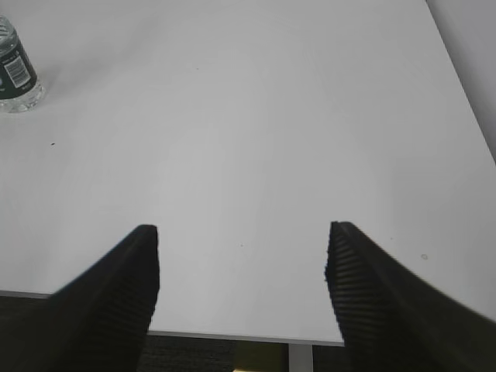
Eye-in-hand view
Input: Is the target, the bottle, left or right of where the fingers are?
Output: left
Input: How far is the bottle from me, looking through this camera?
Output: ~429 millimetres
